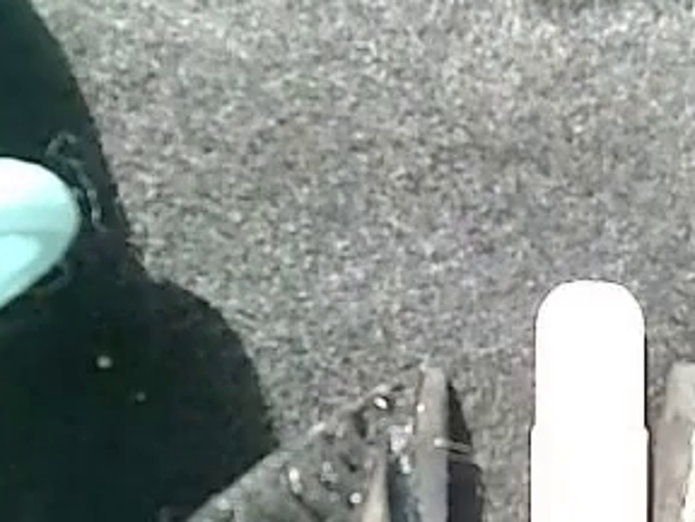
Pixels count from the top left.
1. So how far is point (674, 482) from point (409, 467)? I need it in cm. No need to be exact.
Roughly 3 centimetres
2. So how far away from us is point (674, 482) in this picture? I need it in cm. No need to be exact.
Roughly 11 centimetres
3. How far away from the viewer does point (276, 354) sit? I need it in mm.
Roughly 120 millimetres
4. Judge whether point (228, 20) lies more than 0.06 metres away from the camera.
Yes
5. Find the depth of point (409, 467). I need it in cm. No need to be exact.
Roughly 11 centimetres
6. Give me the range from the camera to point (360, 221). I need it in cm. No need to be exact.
Roughly 12 centimetres
